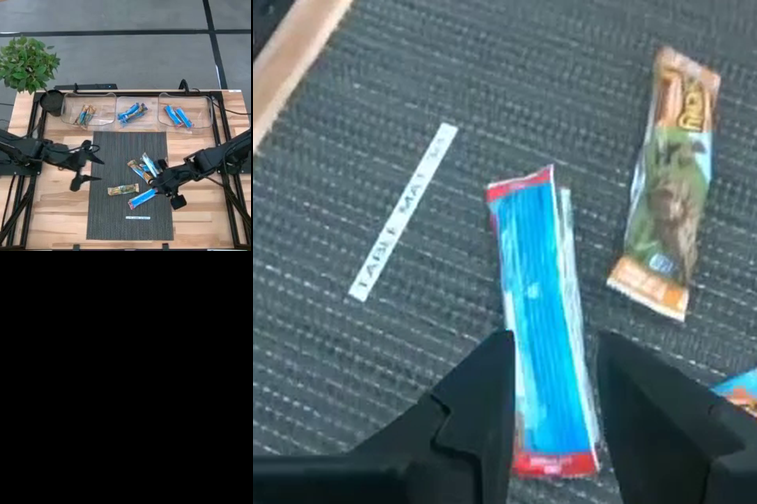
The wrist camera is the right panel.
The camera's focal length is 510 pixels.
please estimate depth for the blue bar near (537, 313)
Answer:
about 235 millimetres
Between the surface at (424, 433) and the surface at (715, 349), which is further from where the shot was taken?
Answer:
the surface at (715, 349)
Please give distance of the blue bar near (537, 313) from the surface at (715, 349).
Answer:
about 84 millimetres
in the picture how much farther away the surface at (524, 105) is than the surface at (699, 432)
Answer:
about 219 millimetres
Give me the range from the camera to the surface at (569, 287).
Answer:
about 241 millimetres
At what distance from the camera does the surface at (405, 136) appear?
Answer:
about 277 millimetres
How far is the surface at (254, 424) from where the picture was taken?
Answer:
about 226 millimetres
